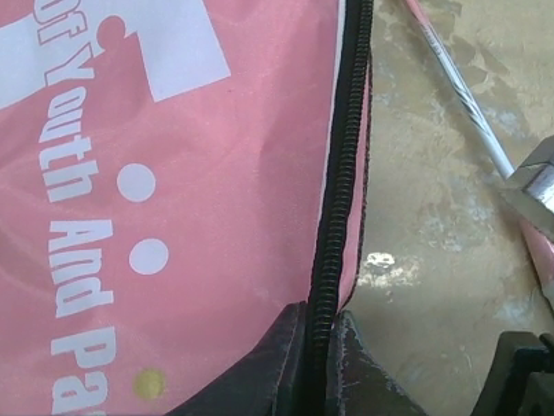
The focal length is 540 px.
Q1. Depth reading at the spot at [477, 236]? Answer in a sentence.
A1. From where the picture was taken, the spot at [477, 236] is about 24 cm away.

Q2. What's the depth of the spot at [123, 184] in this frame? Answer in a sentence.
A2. Measured from the camera, the spot at [123, 184] is 18 cm away.

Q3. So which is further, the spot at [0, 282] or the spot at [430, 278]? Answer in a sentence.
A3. From the camera's viewpoint, the farther of the spot at [0, 282] and the spot at [430, 278] is the spot at [430, 278].

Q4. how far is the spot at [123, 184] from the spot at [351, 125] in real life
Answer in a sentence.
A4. The distance of the spot at [351, 125] from the spot at [123, 184] is about 8 cm.

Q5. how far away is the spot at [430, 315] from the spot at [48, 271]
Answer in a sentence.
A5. The spot at [48, 271] and the spot at [430, 315] sit about 15 cm from each other.

